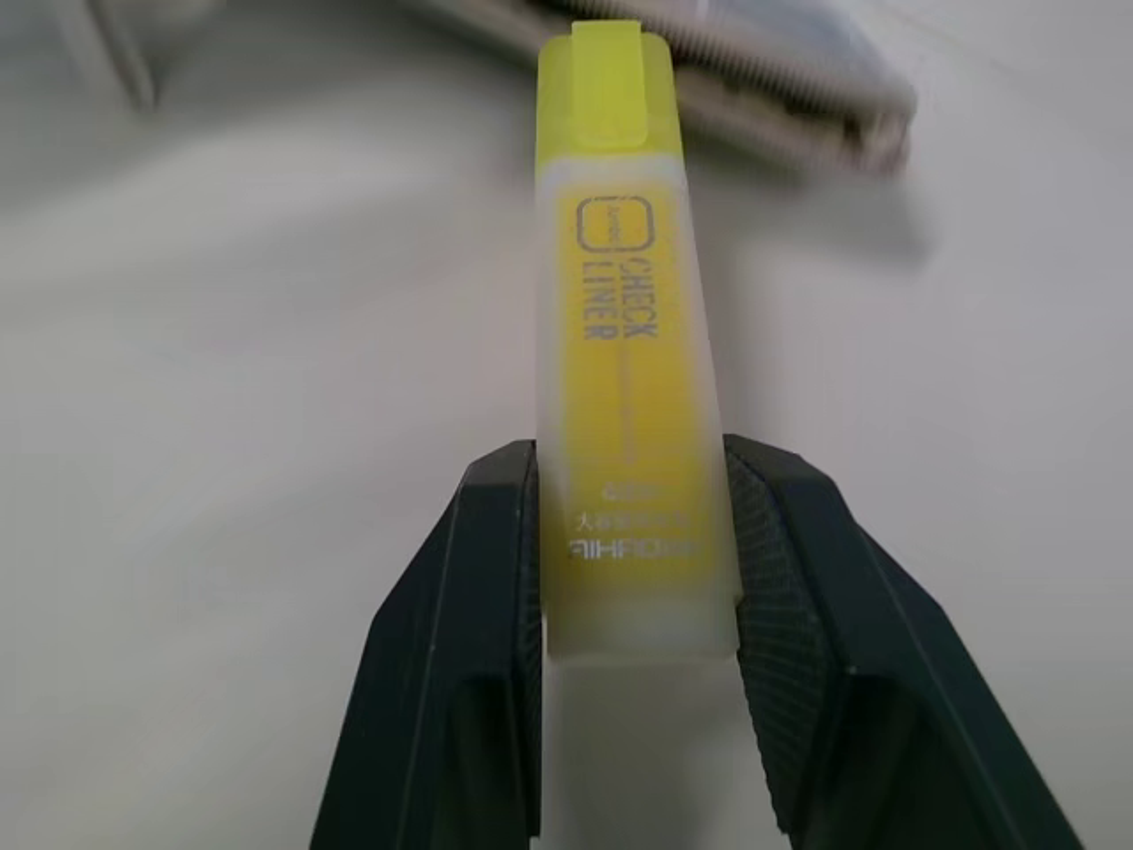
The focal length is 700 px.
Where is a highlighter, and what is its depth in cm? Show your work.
Location: (627, 370)
Endpoints: (537, 348), (707, 337)
Size in the image = √((707 - 537)² + (348 - 337)²) = 170 px
Real size ≈ 2.3 cm
Distance from the camera = focal length × real size / size in the image = 700 × 2.3 / 170 = 9.5 cm
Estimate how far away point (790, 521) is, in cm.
7.0
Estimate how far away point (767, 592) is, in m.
0.072
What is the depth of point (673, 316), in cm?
9.6
